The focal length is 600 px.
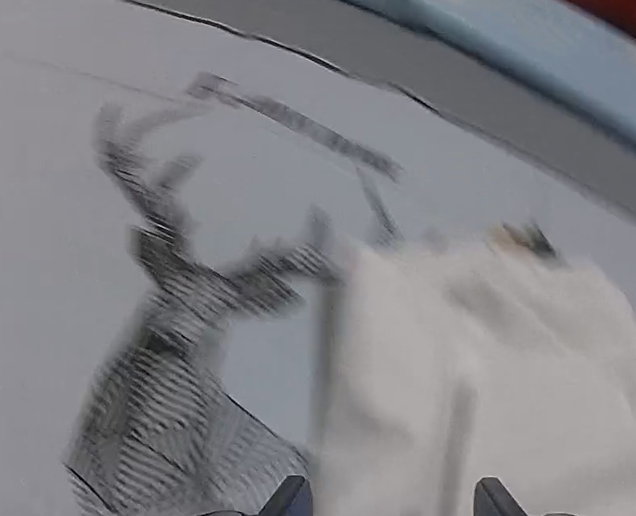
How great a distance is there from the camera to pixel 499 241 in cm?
32.3

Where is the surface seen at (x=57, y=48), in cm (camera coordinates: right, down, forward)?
(-16.1, -13.2, 33.0)

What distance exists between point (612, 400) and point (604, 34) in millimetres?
398

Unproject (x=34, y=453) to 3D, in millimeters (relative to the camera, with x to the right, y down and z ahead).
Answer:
(-107, 68, 197)

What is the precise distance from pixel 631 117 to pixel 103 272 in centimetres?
41.7

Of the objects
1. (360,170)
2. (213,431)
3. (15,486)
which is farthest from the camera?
(360,170)

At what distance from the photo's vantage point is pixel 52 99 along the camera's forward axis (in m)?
0.303

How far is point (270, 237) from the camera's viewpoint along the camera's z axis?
0.927 ft

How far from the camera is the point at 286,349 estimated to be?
24.9 centimetres

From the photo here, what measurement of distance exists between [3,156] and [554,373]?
292mm

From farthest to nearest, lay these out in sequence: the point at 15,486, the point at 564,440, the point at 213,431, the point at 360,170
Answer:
the point at 360,170, the point at 564,440, the point at 213,431, the point at 15,486

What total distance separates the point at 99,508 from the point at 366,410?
0.114 m

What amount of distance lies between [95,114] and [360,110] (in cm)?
15.5

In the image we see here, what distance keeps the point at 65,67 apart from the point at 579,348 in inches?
12.66

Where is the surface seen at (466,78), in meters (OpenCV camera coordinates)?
(0.105, -0.134, 0.418)

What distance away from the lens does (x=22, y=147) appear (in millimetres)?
279

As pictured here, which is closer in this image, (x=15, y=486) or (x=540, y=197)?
(x=15, y=486)

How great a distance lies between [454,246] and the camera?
1.007ft

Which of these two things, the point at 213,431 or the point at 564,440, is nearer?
the point at 213,431

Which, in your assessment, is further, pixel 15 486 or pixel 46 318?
pixel 46 318

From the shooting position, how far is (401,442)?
235 millimetres

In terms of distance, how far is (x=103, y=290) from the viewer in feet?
0.801

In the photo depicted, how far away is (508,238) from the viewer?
326 millimetres
